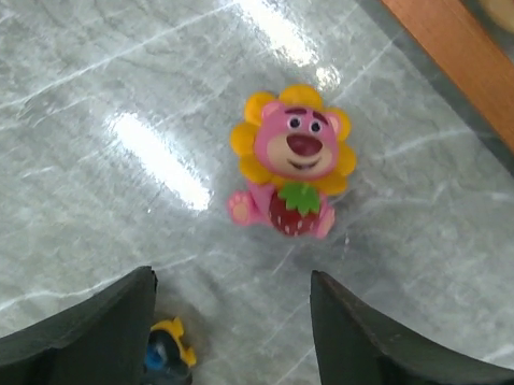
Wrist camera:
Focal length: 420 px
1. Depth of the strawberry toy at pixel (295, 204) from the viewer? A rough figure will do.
About 0.16 m.
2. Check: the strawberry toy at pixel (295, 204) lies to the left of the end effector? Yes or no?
No.
